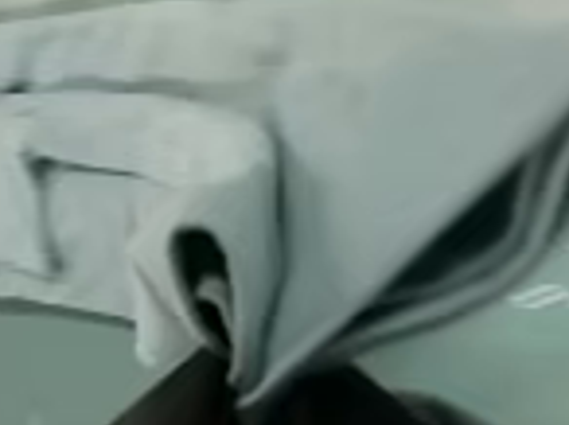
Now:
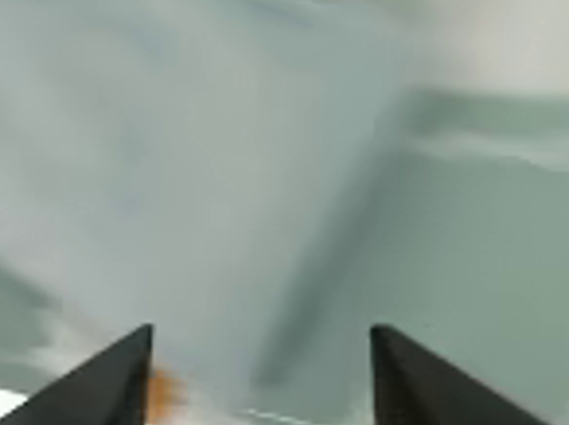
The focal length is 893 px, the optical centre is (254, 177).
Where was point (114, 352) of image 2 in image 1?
on the gripper
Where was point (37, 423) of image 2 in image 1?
on the gripper
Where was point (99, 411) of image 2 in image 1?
on the gripper
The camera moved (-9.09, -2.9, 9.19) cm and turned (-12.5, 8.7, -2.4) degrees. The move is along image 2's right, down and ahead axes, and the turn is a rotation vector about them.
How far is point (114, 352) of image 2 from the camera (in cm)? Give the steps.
Match in image 1: it moves with the camera, so can't triangulate
Depth ≈ 17.4 cm
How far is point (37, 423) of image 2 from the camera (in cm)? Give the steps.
Match in image 1: it moves with the camera, so can't triangulate
Depth ≈ 13.9 cm
